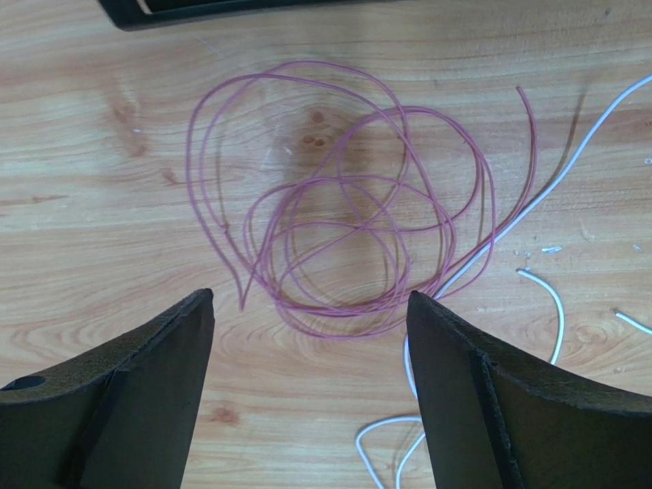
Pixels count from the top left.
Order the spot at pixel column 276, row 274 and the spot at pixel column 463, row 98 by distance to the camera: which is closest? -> the spot at pixel column 463, row 98
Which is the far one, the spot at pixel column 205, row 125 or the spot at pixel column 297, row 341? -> the spot at pixel column 297, row 341
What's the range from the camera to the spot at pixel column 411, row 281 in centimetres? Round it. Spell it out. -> twenty-two centimetres
